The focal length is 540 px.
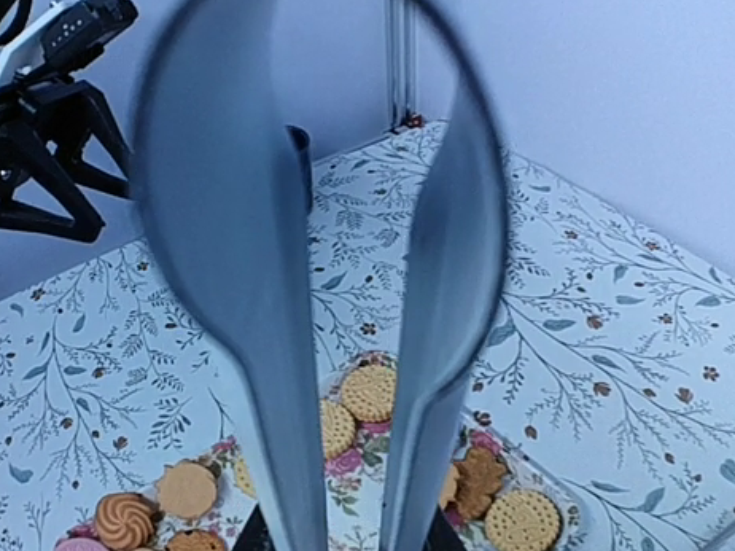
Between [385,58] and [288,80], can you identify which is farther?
[385,58]

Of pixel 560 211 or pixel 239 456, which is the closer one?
pixel 239 456

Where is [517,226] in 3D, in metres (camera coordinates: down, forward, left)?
(-0.051, 0.566, -0.162)

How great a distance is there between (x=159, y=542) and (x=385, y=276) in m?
0.31

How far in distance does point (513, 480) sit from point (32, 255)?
56.5 cm

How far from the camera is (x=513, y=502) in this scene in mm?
322

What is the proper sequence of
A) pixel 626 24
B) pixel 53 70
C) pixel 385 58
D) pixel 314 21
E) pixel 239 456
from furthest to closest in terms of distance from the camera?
pixel 385 58 → pixel 314 21 → pixel 626 24 → pixel 239 456 → pixel 53 70

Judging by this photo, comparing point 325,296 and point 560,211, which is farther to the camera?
point 560,211

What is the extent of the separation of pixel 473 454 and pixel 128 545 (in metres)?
0.24

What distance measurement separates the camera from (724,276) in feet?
1.60

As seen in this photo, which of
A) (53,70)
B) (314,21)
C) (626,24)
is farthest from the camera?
(314,21)

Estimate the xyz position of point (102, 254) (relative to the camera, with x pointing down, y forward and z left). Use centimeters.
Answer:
(-2.3, 58.9, 31.3)

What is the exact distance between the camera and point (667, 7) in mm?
425

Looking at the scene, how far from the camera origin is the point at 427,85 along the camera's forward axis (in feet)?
2.48

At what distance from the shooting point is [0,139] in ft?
0.75

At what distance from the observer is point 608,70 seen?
515mm

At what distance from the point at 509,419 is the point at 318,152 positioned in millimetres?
500

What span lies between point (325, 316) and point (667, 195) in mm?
387

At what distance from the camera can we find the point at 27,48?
239mm

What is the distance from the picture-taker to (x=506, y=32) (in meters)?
0.60

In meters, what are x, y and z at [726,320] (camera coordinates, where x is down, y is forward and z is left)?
(0.048, 0.441, -0.344)

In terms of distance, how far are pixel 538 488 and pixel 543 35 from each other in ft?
1.58

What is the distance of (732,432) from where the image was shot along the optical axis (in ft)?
1.16
